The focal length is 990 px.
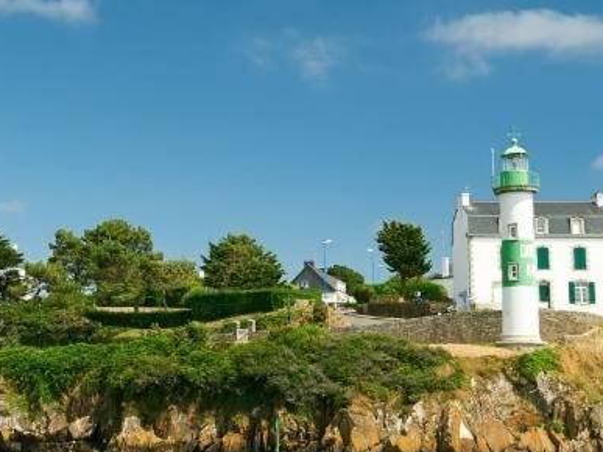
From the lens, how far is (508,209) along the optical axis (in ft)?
224

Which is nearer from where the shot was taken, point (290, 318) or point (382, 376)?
point (382, 376)

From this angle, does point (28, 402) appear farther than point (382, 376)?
Yes

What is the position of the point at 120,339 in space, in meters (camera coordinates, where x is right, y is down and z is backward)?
(-14.50, 9.15, -78.14)

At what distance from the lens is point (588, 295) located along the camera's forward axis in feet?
248

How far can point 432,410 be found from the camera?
2376 inches

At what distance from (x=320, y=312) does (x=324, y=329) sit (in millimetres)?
7916

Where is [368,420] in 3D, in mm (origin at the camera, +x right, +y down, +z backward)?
(3854, 11692, -60499)

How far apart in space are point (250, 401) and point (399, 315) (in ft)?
68.5

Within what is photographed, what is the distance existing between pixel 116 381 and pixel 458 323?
24.1 metres

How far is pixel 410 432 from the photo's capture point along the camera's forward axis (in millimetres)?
59767

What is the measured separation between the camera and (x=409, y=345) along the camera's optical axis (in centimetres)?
6458

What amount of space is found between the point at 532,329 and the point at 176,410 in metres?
23.8

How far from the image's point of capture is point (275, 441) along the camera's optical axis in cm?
6246

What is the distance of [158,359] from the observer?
6878 centimetres

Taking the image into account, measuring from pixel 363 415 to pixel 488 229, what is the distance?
2268 cm

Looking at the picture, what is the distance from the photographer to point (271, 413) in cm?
6334

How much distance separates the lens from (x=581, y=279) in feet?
249

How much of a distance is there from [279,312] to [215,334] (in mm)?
6042

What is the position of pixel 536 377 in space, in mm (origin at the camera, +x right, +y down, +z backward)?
(13791, 9184, -62143)
